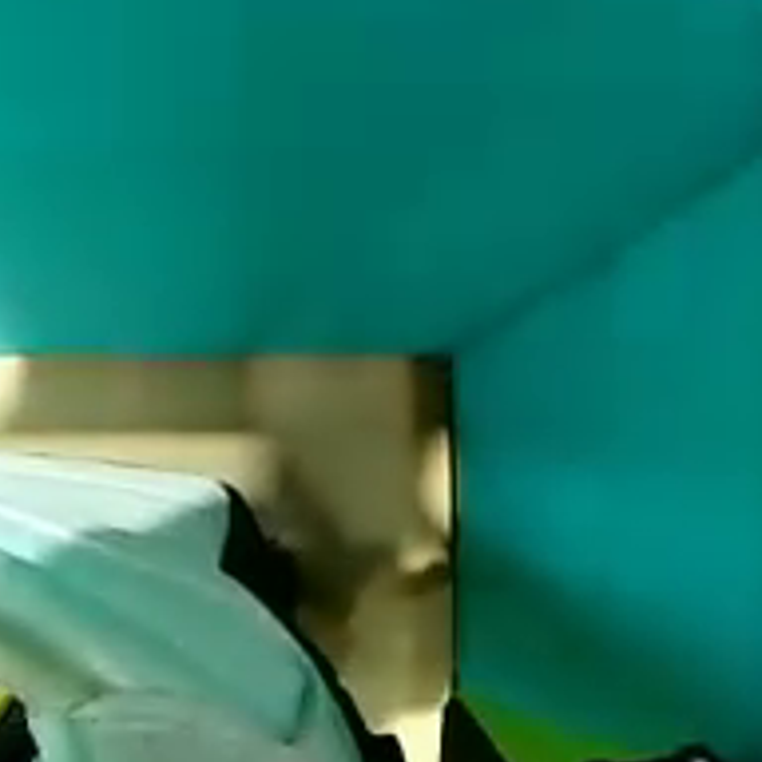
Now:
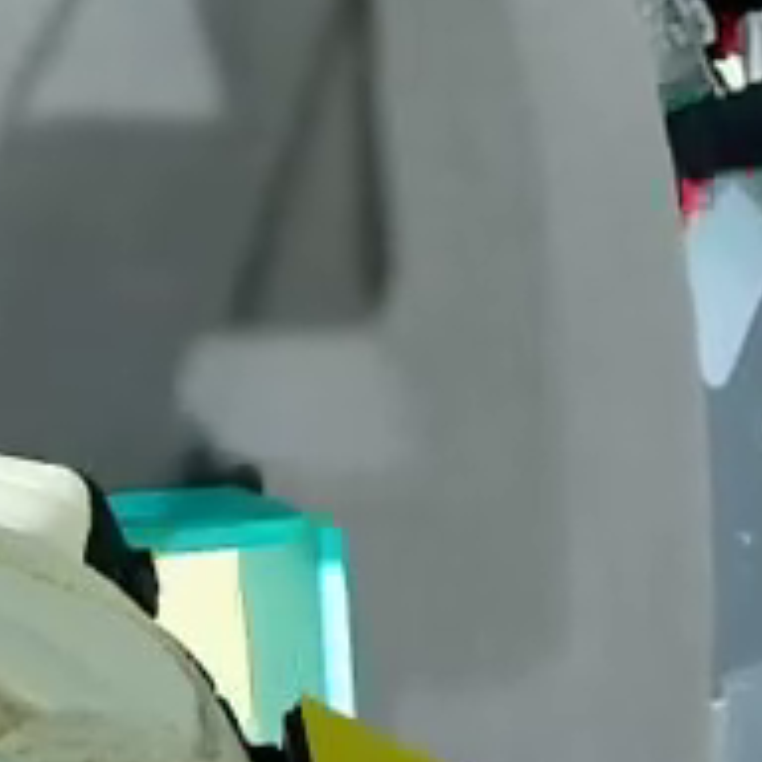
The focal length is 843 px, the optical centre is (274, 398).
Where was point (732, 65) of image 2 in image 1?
out of view
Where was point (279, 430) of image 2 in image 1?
hidden
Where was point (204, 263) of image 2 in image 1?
out of view
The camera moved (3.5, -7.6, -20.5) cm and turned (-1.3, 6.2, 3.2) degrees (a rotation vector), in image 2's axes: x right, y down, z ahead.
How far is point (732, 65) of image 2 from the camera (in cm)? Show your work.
In image 1: out of view, so can't triangulate
Depth: about 137.8 cm
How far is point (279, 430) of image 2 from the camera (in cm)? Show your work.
In image 1: hidden, so can't triangulate
Depth: about 39.9 cm
